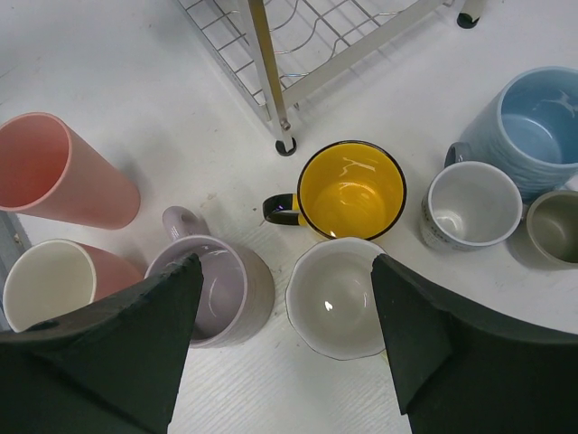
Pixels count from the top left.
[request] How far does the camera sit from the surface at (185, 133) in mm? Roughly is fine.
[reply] It's 420 millimeters away.
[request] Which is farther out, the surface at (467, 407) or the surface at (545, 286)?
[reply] It's the surface at (545, 286).
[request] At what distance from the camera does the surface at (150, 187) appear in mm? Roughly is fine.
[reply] The camera is 407 millimeters from the surface at (150, 187).
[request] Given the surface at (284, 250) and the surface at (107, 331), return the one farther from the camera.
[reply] The surface at (284, 250) lies farther out.
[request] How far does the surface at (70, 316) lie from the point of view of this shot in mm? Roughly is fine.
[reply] Roughly 84 millimeters from the viewpoint.
